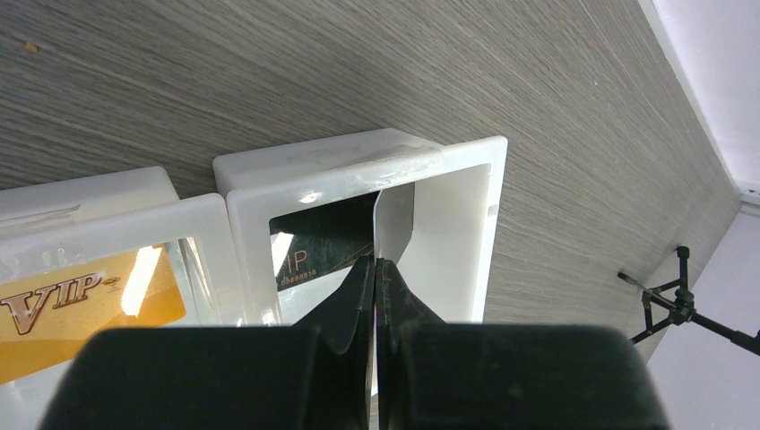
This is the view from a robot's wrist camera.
1. Euclidean distance, fingertips → the gold card near (81,300)? Report lengths in mm.
107 millimeters
2. Euclidean distance, fingertips → the dark card near (318,246)? Report lengths in mm.
40 millimeters
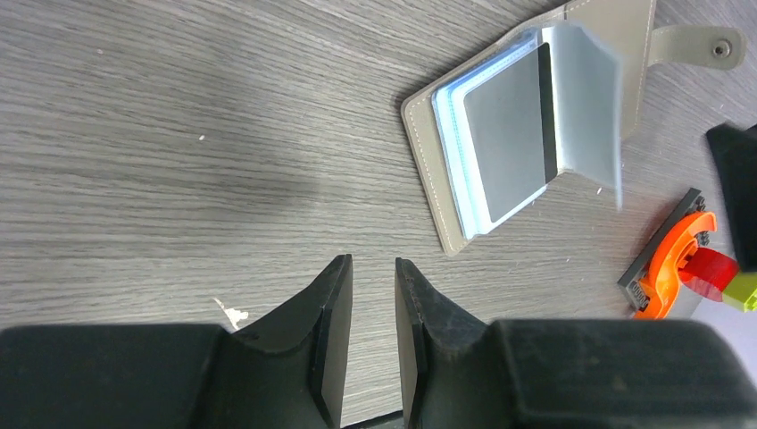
3. Euclidean distance, fingertips → the card holder near (522,134)? Report lengths in mm.
118 millimeters
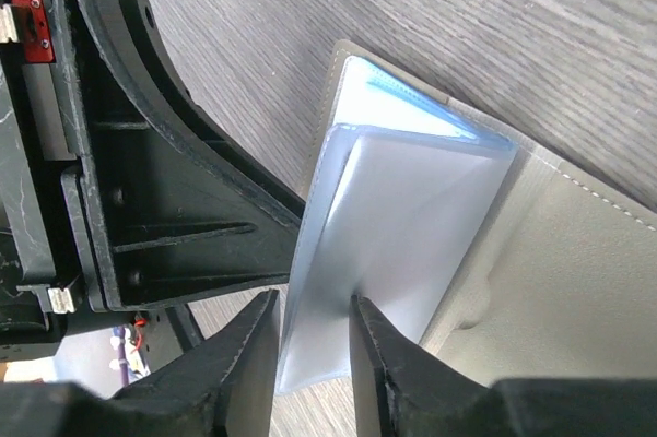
4. Euclidean distance, fingertips → the cover near (608,282)? Report lengths in mm.
85 millimeters
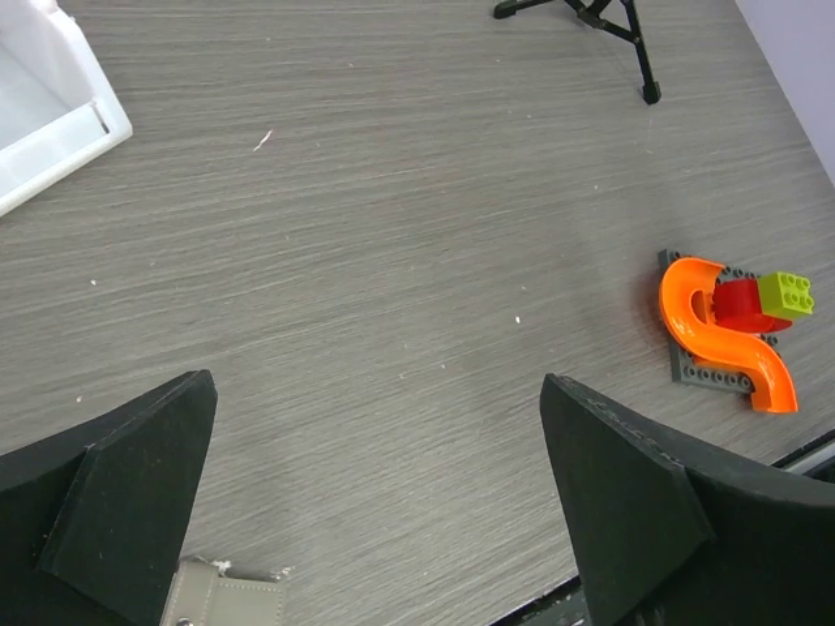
5. Euclidean distance, fingertips → the white tray near (29,157)? Report lengths in mm.
283 millimeters
